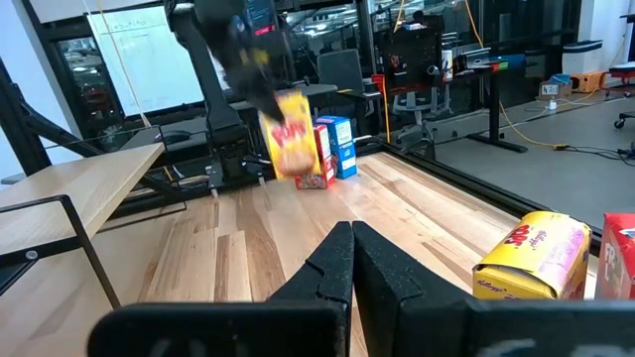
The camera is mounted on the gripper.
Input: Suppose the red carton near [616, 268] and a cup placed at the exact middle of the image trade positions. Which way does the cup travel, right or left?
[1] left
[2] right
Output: 2
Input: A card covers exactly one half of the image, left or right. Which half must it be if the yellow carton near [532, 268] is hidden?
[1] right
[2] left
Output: 1
